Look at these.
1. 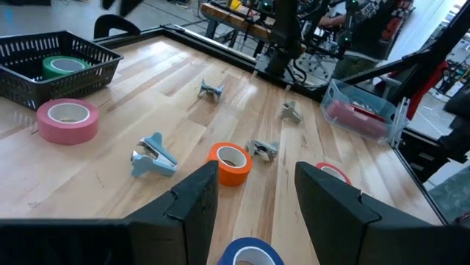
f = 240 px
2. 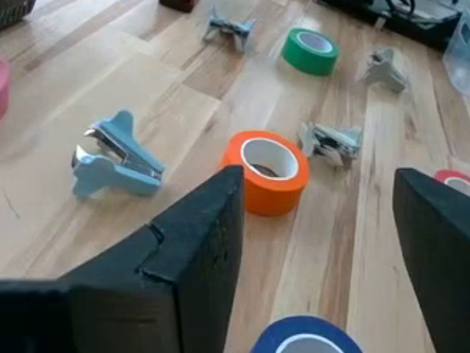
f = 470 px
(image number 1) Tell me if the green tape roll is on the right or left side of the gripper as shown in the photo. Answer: Left
